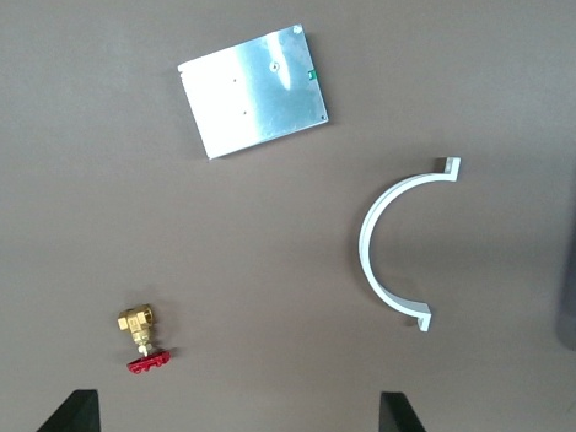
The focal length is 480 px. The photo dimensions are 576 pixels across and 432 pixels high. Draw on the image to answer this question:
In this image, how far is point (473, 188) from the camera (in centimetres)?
54.3

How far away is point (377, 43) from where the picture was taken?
514 millimetres

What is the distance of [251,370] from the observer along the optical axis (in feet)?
1.92

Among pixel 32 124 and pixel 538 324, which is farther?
pixel 538 324

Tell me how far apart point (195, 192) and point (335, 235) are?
0.552 feet

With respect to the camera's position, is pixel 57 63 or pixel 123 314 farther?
pixel 123 314

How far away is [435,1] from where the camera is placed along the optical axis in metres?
0.51

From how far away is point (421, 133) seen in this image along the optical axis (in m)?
0.53

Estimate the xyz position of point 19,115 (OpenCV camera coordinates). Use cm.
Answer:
(-30.2, -11.2, 52.5)

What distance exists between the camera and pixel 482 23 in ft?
1.68

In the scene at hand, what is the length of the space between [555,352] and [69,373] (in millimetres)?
607

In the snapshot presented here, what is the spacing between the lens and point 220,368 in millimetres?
586

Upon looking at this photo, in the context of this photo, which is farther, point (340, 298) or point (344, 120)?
point (340, 298)

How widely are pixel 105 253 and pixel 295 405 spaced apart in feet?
1.00

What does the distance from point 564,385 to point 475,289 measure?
176 mm

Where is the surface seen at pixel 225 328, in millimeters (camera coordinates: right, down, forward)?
(-77, 138, 575)

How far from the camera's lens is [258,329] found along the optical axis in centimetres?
57.6

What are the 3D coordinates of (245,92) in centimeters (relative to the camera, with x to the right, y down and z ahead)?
(-4.4, -12.4, 48.5)

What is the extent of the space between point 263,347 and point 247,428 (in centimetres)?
11.7

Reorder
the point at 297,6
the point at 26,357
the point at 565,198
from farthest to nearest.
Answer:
the point at 26,357 > the point at 565,198 > the point at 297,6

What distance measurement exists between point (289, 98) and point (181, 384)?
374 millimetres

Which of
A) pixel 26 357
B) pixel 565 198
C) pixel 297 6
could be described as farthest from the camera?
pixel 26 357

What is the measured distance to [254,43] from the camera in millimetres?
475
